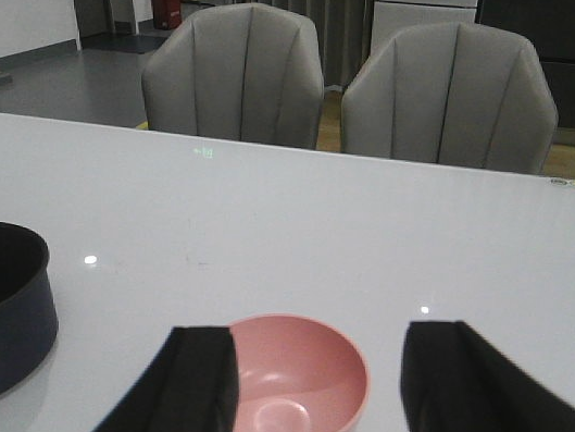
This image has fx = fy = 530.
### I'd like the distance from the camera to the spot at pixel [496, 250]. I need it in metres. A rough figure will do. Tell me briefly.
About 0.65 m from the camera.

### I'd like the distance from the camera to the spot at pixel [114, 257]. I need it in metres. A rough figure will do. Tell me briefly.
About 0.62 m from the camera.

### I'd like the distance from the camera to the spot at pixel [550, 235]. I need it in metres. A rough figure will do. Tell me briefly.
About 0.68 m from the camera.

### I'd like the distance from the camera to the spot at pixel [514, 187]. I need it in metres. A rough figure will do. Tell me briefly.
About 0.80 m from the camera.

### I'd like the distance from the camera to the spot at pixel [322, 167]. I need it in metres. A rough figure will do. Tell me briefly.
About 0.87 m from the camera.

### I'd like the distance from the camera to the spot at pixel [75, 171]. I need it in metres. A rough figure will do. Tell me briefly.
About 0.84 m from the camera.

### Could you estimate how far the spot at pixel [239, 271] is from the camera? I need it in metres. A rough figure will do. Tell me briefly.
About 0.60 m.

